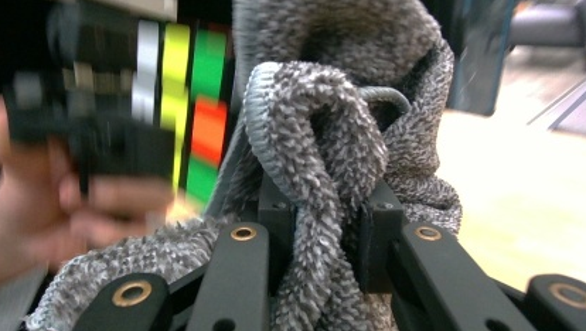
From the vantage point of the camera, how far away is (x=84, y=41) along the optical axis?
0.163 meters

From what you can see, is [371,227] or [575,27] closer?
[371,227]

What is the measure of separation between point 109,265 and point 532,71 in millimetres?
3236

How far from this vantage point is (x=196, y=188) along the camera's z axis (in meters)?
0.106

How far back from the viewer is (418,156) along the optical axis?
0.097 m

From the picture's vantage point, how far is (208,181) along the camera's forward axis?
10.6cm

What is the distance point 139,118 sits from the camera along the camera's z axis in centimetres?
11.0

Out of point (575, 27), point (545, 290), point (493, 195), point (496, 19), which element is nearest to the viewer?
point (545, 290)

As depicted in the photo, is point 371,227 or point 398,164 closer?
point 371,227

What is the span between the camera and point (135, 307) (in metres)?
0.050

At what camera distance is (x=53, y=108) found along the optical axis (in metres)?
0.126

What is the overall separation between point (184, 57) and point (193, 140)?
0.028 metres

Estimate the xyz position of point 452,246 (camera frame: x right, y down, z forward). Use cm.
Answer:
(3.4, 1.8, 6.6)

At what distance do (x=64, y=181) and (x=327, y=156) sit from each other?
155mm

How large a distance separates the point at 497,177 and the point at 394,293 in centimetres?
34.8

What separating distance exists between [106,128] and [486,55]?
6.207 feet

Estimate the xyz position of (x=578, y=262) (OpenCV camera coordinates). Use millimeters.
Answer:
(225, 77, 242)

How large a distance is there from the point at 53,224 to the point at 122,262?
0.135 meters

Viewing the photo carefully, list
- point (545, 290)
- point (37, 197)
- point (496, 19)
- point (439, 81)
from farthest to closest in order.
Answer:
point (496, 19), point (37, 197), point (439, 81), point (545, 290)

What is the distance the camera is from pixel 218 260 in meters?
0.060

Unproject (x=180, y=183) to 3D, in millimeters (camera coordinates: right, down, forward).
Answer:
(-41, 6, 111)

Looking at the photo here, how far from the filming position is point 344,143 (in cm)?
7.6

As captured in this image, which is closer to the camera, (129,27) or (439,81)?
(439,81)
